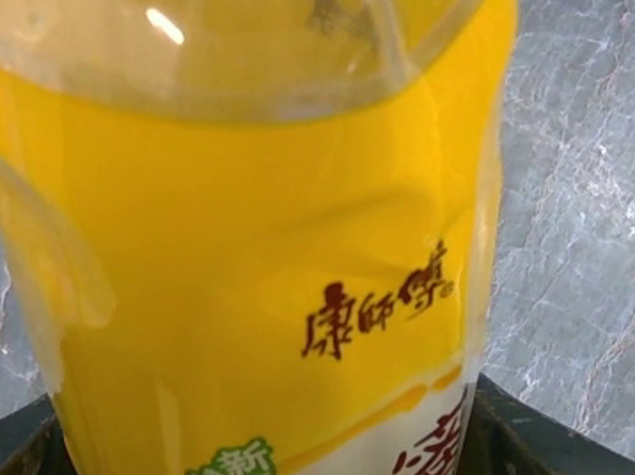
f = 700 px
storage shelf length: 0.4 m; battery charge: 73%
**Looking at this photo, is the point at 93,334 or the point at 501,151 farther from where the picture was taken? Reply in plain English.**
Of the point at 93,334 and the point at 501,151, the one sitting further away is the point at 501,151.

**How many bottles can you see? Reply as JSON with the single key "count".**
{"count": 1}

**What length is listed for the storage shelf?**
The storage shelf is listed as 0.4 m long.

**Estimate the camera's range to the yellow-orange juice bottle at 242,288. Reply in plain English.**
The yellow-orange juice bottle at 242,288 lies at roughly 67 mm from the camera.

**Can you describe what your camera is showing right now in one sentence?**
A clear container with a yellow label bearing dark red and green Chinese writing fills most of the view, above a grey, marble-patterned surface, with dark gripper parts at the bottom corners.

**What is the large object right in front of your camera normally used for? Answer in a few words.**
Holding a drink

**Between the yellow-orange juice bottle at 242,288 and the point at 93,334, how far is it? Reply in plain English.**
The Euclidean distance from the point at 93,334 to the yellow-orange juice bottle at 242,288 measures 18 mm.

